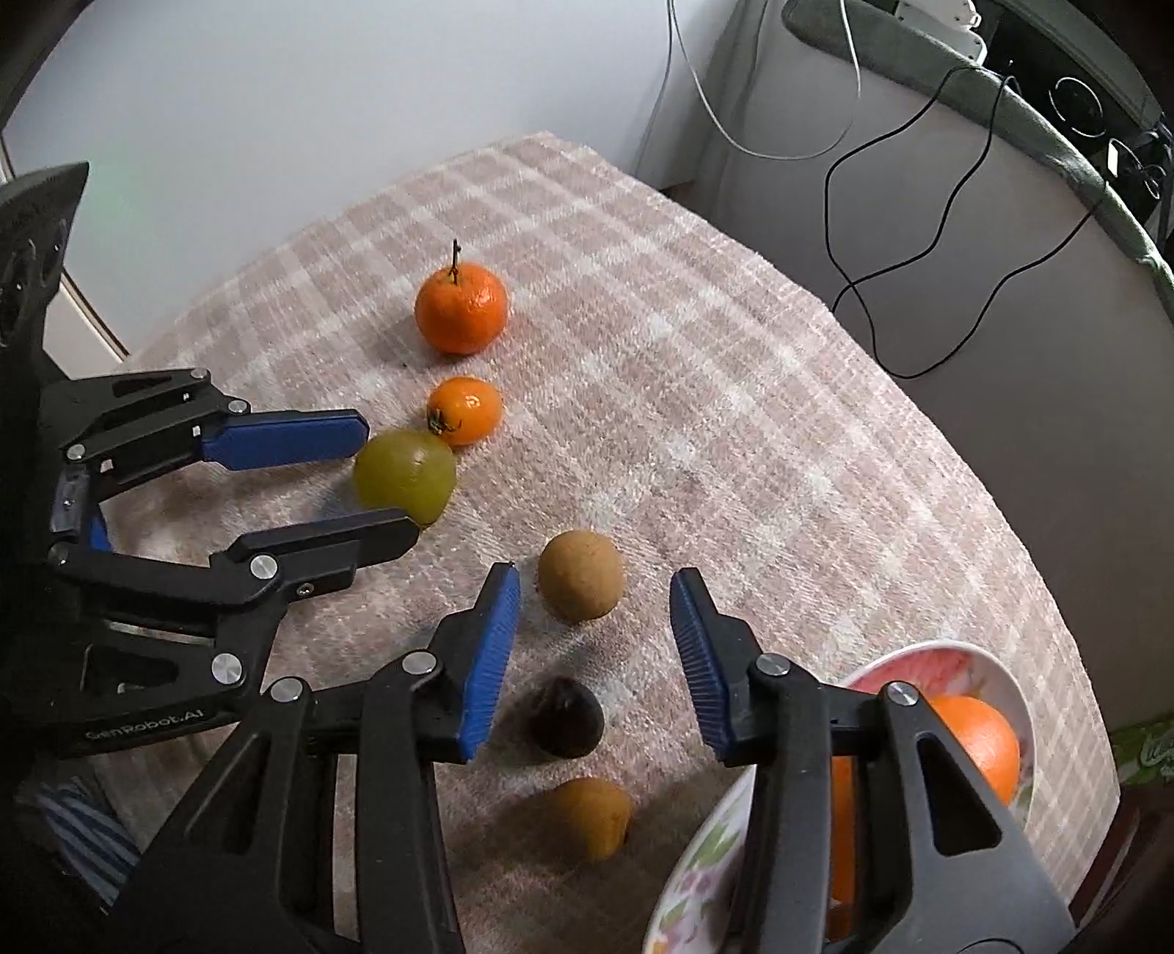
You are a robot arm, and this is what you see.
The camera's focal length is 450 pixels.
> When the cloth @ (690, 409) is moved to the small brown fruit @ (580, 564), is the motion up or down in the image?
down
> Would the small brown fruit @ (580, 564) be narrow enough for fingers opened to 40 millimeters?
Yes.
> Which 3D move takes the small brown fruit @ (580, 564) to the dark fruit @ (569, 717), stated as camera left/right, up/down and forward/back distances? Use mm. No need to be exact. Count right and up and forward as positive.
-3, -40, -17
